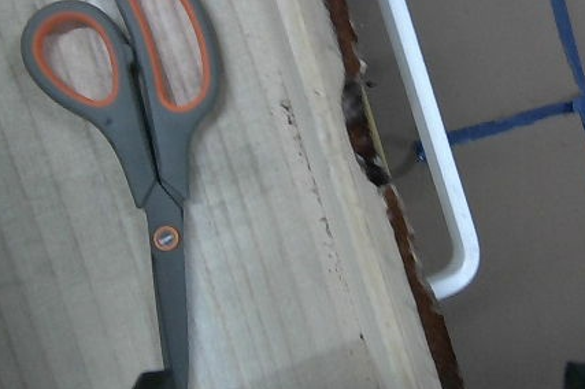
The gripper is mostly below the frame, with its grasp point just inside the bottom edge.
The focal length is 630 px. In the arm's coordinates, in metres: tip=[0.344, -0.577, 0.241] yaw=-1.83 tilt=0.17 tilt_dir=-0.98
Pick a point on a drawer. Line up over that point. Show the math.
Drawer: at (18, 319)
Where the gripper would land: (313, 290)
Gap right in the picture ≈ -0.127 m
Gap up in the picture ≈ -0.007 m
Picture right, in the arm's axes = (cos(yaw), sin(yaw)) = (cos(-1.83), sin(-1.83)) = (-0.256, -0.967)
Picture up, in the arm's axes = (-sin(yaw), cos(yaw)) = (0.967, -0.256)
Move = gap right × picture right + gap up × picture up = -0.127 × (-0.256, -0.967) + (-0.007) × (0.967, -0.256) = (0.026, 0.125) m
New position = tip + move = (0.344, -0.577) + (0.026, 0.125) = (0.370, -0.452) m
Length of the move = √(0.026² + 0.125²) = 0.128 m
Already lined up (within 0.02 m)? 0.128 ≥ 0.02, so no
